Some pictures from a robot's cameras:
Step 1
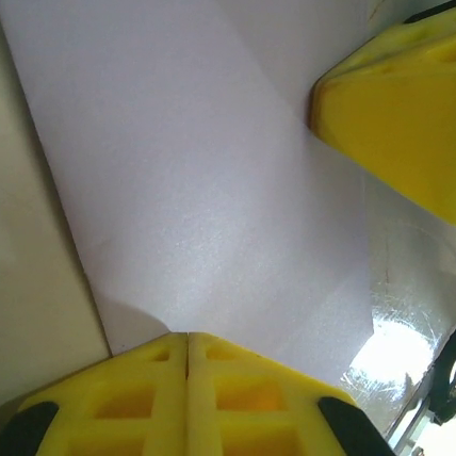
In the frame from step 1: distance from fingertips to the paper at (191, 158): 45 mm
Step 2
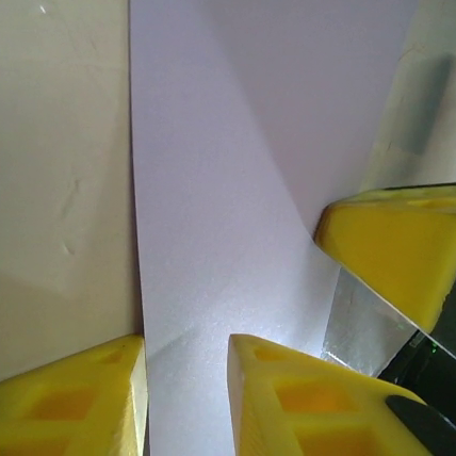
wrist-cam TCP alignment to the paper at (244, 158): 13 mm right, 40 mm up
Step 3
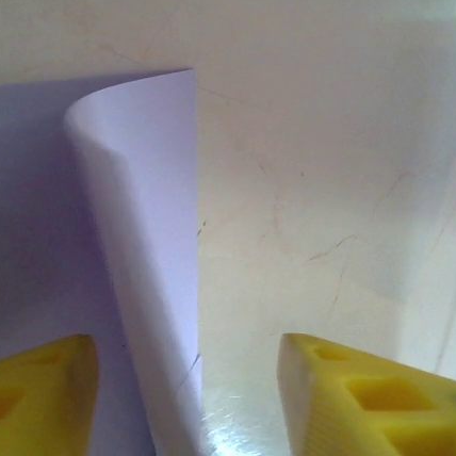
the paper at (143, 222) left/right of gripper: Left
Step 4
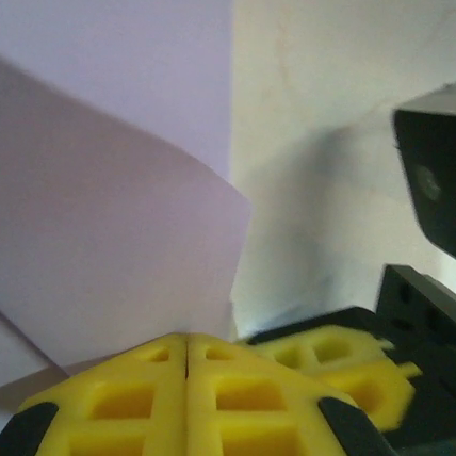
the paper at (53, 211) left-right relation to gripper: Left
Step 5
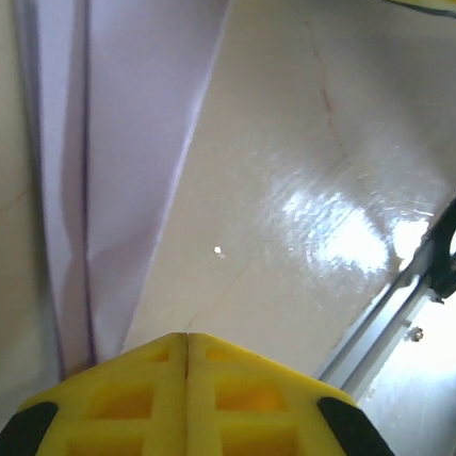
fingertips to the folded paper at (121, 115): 54 mm
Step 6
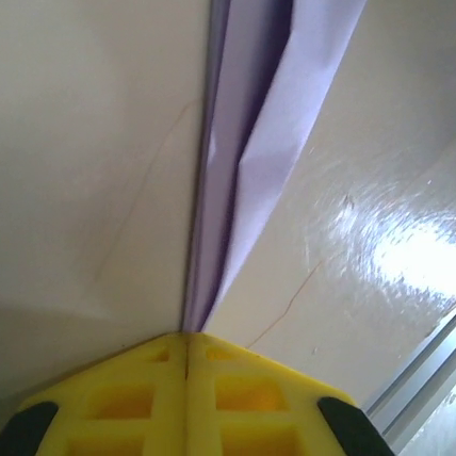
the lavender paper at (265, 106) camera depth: 86 mm
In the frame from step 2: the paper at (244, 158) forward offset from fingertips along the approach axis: 20 mm
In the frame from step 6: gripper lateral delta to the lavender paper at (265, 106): 16 mm right
